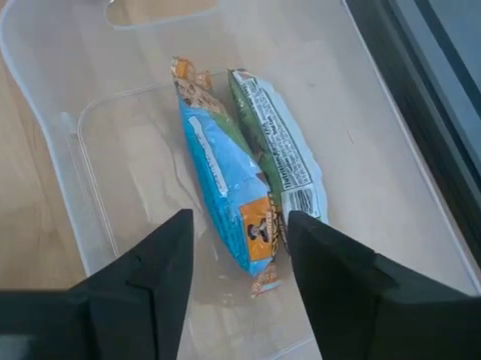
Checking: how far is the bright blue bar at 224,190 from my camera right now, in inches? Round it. 7
